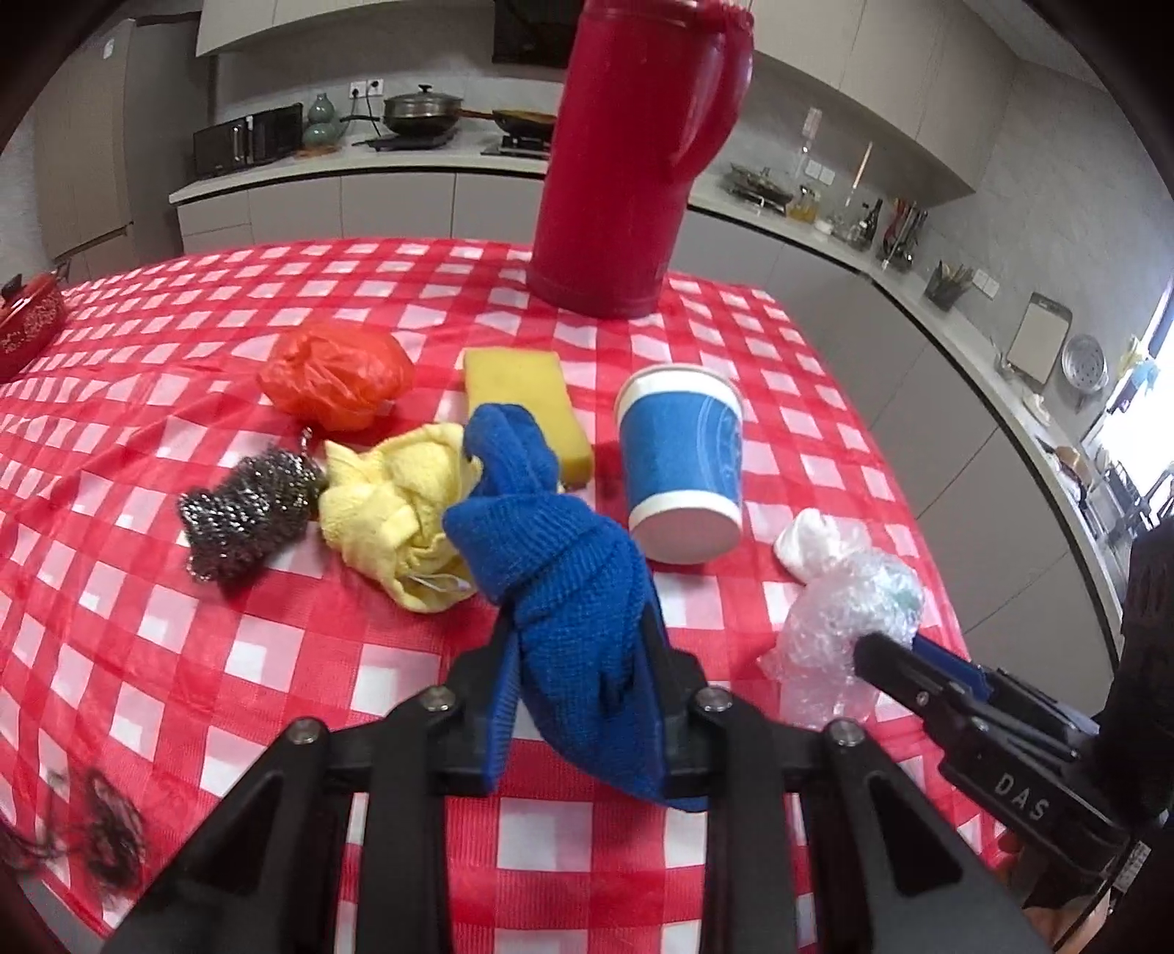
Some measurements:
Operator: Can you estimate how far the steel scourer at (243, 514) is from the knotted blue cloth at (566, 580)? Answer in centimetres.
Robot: 15 centimetres.
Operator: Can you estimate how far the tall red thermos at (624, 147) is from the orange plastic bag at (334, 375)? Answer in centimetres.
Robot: 26 centimetres.
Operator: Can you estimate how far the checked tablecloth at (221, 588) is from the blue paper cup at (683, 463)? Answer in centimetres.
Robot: 22 centimetres.
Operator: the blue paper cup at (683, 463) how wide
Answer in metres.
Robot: 0.06 metres.
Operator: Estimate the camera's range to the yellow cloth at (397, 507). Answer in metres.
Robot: 0.16 metres.
